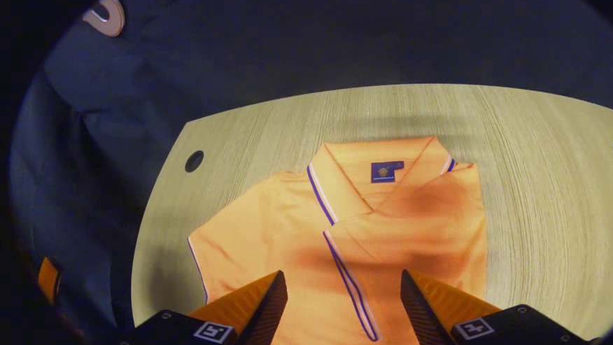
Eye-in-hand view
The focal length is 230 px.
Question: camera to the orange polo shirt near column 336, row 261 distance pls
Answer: 220 mm

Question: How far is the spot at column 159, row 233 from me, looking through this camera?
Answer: 369 mm

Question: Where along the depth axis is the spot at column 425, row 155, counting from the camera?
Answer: 241 mm

